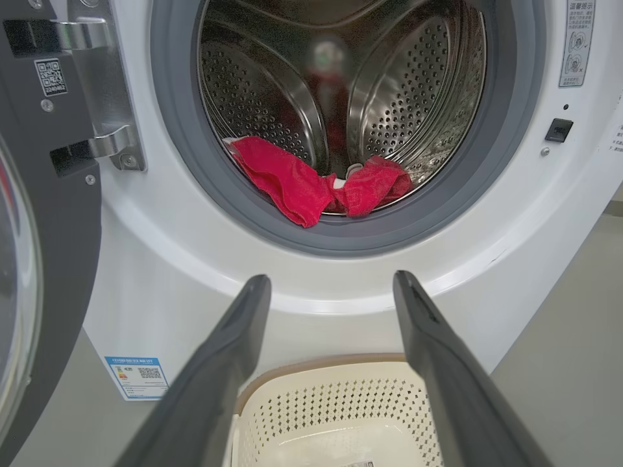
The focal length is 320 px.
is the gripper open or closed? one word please open
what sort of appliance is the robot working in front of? a front-loading washing machine
Which has more distance from the camera: the basket at (328,402) or the spot at pixel (30,45)? The basket at (328,402).
How far into the scene is the clothes at (308,185), counting from the camera? Approx. 37.7 cm.
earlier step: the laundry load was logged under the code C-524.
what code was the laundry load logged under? the laundry load was logged under C-524.
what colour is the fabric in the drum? the fabric in the drum is red.
